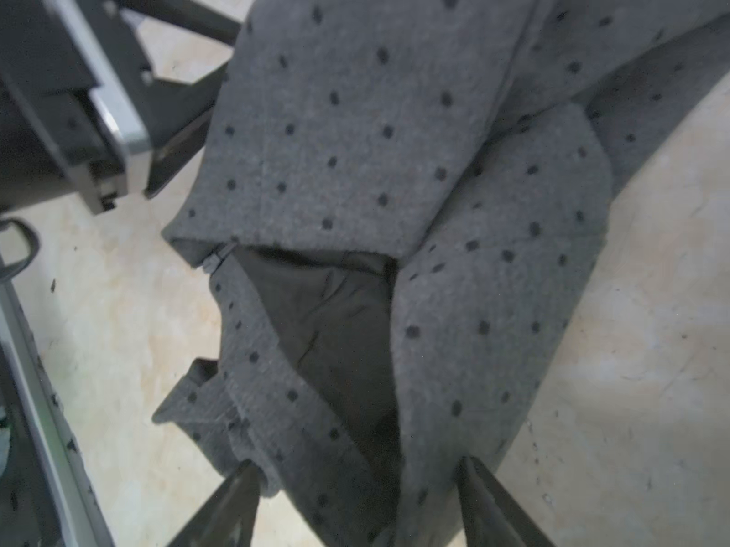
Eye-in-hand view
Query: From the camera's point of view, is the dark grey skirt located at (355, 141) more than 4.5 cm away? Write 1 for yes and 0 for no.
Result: 1
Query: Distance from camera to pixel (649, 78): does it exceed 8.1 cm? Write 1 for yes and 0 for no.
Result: 1
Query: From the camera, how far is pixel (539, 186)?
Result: Roughly 10.8 cm.
